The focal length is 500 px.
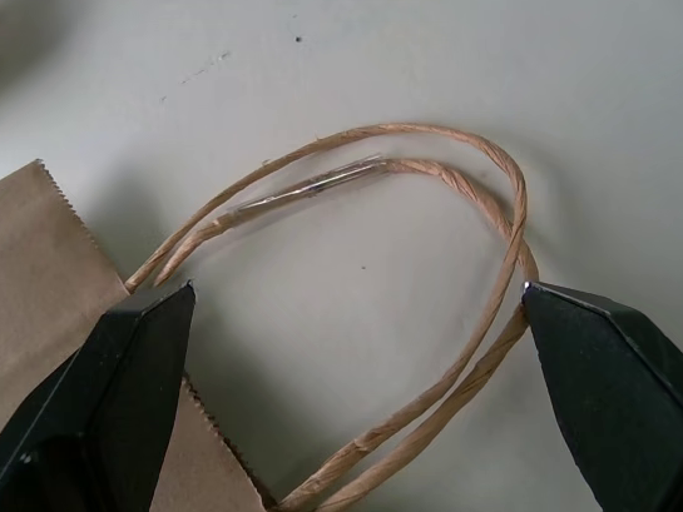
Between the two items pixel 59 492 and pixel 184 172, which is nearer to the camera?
pixel 59 492

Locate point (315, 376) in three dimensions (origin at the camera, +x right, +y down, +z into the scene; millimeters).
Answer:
(-6, 29, 118)

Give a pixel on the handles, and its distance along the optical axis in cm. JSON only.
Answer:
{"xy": [493, 208], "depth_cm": 12.5}

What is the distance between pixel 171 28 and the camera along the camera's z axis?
0.622 feet

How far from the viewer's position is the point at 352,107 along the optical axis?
0.15 m

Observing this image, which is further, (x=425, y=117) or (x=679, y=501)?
(x=425, y=117)

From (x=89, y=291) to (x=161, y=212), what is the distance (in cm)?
3.2

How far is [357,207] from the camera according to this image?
137 mm

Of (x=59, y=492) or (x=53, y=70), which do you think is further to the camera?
(x=53, y=70)

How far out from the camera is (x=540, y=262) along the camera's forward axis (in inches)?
4.69

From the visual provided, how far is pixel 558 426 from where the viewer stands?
3.84 inches

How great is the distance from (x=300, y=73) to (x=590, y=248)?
0.335 ft

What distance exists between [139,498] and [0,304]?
9.0 centimetres

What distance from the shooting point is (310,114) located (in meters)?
0.15

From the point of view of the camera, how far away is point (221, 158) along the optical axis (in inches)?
6.04

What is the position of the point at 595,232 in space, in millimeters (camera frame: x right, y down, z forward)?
(59, -5, 119)

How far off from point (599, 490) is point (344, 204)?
3.48 inches

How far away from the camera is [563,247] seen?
11.9 cm
